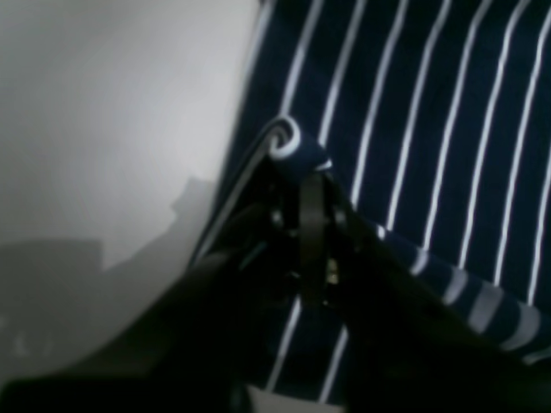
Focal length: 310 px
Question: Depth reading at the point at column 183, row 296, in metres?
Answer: Approx. 0.065 m.

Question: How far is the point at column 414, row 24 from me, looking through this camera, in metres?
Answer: Approx. 0.196 m.

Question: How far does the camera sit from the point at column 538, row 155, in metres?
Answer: Approx. 0.209 m.

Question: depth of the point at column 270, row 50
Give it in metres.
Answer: Approx. 0.190 m.

